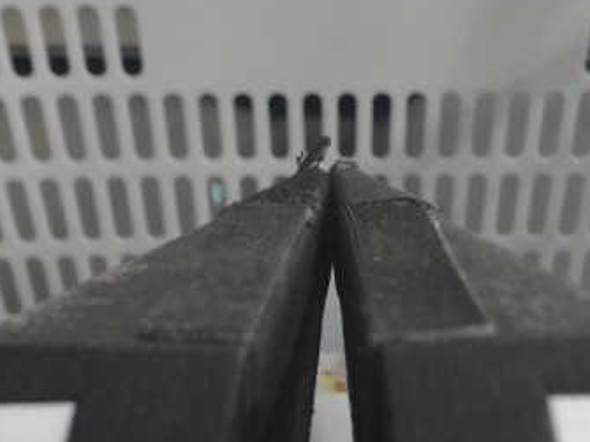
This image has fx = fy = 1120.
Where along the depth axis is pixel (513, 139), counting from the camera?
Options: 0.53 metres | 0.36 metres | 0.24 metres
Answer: 0.53 metres
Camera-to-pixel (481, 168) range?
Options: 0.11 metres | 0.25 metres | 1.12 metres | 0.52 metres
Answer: 0.52 metres
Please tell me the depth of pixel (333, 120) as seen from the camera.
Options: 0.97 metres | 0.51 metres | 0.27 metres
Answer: 0.51 metres
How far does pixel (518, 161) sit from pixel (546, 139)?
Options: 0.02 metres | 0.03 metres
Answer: 0.02 metres
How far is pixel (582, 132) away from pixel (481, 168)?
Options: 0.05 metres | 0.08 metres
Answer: 0.05 metres
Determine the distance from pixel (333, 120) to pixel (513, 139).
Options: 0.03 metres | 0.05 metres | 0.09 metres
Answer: 0.09 metres
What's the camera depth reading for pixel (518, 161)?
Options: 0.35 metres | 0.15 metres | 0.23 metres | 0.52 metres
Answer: 0.52 metres
